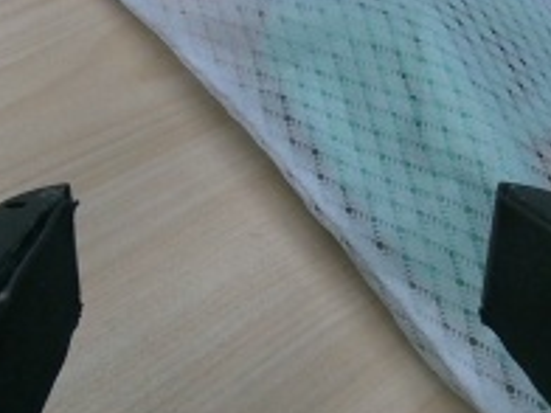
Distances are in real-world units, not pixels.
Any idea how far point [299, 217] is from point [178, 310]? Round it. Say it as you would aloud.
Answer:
Five centimetres.
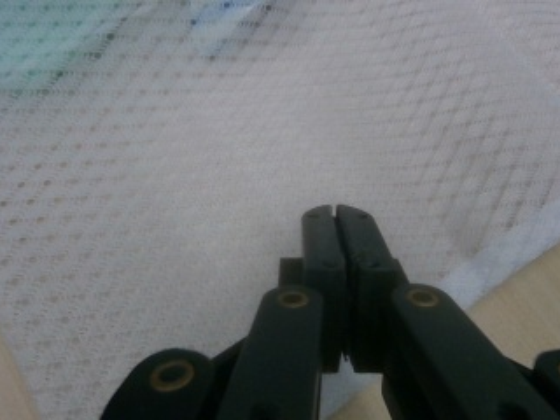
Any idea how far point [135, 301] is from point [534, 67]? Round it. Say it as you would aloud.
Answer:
Sixteen centimetres.
